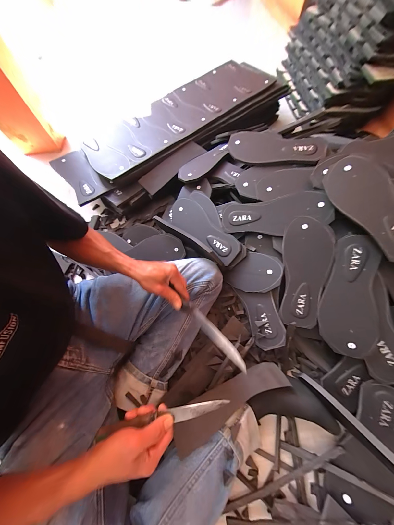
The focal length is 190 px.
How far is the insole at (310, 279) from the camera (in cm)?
42.6
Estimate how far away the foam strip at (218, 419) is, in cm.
38.9
